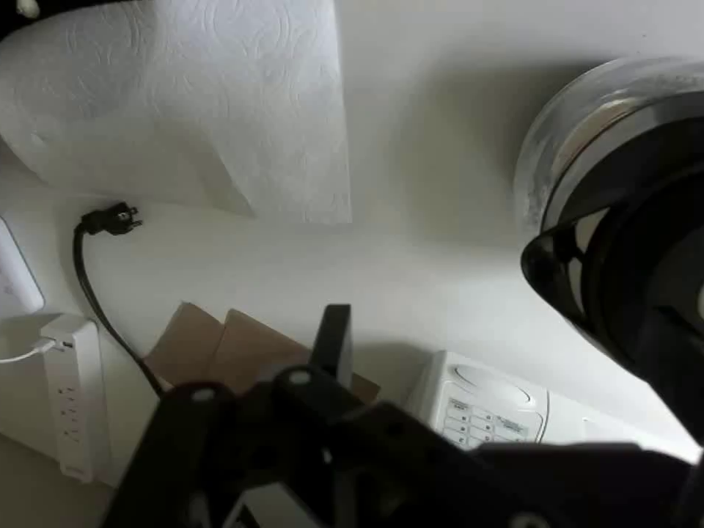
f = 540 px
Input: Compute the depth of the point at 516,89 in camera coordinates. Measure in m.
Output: Estimated at 0.388 meters.
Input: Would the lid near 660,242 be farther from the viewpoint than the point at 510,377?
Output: no
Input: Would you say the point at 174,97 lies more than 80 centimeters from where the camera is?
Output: no
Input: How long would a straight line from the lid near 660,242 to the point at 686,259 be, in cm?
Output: About 1.1 centimeters apart.
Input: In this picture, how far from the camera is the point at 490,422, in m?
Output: Somewhere near 0.399 meters.
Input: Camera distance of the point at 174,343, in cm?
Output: The depth is 57.7 centimeters.
